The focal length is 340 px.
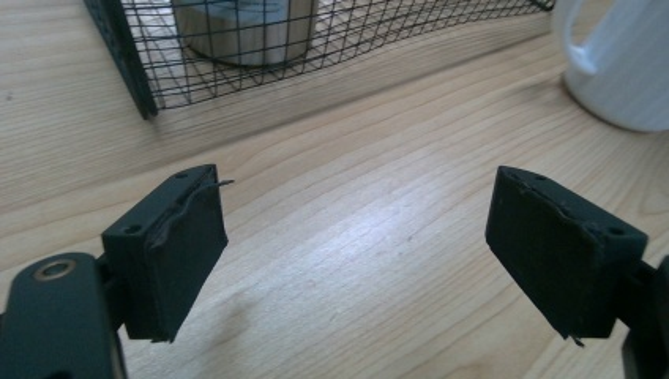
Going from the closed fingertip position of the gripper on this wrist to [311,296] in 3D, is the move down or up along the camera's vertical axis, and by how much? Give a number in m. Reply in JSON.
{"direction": "down", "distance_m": 0.040}

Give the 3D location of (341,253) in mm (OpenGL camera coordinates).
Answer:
(3, -27, -147)

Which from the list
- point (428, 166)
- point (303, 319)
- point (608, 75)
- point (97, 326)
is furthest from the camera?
point (608, 75)

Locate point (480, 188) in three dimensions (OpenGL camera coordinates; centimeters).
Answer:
(7.7, 0.1, -18.0)

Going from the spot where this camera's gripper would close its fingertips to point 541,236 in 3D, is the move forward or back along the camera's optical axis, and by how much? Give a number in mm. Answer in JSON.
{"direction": "back", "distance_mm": 29}

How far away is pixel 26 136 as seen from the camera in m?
0.155

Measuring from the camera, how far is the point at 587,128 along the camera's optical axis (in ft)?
0.744

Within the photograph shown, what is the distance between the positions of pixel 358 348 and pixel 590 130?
21.5 cm

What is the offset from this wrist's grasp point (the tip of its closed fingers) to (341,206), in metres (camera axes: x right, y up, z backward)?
(-0.007, -0.006, -0.049)

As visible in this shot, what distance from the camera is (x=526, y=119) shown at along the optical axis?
222 millimetres

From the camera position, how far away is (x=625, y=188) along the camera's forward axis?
198mm

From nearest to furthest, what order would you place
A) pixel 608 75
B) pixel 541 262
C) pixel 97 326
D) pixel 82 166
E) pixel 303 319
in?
pixel 97 326 → pixel 541 262 → pixel 303 319 → pixel 82 166 → pixel 608 75

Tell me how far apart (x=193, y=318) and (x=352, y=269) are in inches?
2.49

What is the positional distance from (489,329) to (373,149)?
100 millimetres

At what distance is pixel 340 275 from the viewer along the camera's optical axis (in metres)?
0.141

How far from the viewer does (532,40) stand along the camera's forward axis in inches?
11.27

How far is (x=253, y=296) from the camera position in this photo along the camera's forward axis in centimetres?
13.1

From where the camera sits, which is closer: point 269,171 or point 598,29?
point 269,171

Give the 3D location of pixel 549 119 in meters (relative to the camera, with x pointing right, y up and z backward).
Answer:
(0.143, 0.047, -0.226)

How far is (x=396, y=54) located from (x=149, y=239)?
0.218 metres

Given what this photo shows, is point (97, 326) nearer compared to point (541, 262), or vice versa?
point (97, 326)

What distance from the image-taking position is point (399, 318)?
13.5 cm

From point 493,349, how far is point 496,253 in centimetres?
5.5

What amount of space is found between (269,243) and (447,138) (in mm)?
120

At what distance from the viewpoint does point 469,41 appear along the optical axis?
267 mm

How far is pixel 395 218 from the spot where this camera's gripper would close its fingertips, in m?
0.054

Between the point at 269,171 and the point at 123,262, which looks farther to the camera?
the point at 269,171
